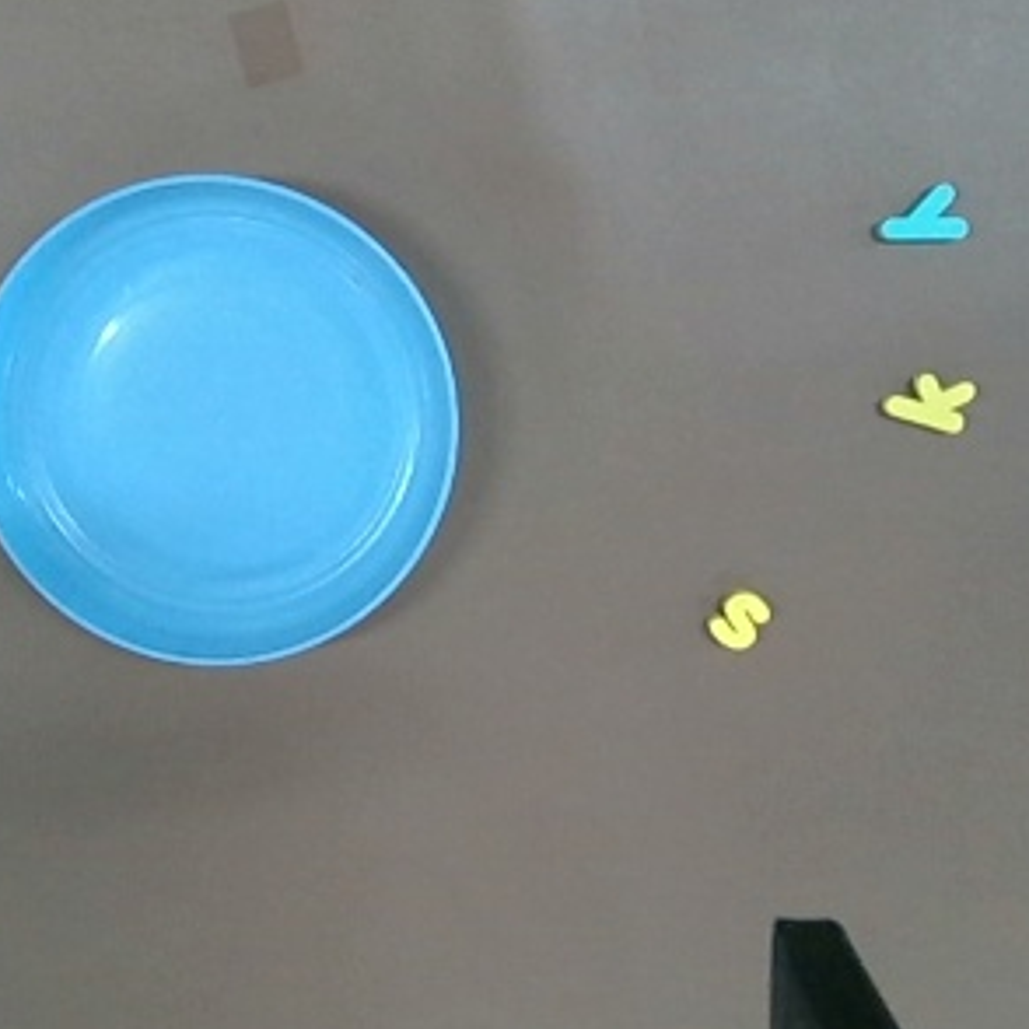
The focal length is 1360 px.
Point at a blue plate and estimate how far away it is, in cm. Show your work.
Location: (215, 404)
Endpoints: (211, 176), (211, 663)
Apparent size = 663 − 176 = 487 px
Actual size ≈ 19.7 cm
Distance from the camera = focal length × actual size / apparent size = 1360 × 19.7 / 487 = 55.0 cm
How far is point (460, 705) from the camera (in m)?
0.58
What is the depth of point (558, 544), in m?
0.57
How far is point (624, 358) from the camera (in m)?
0.56
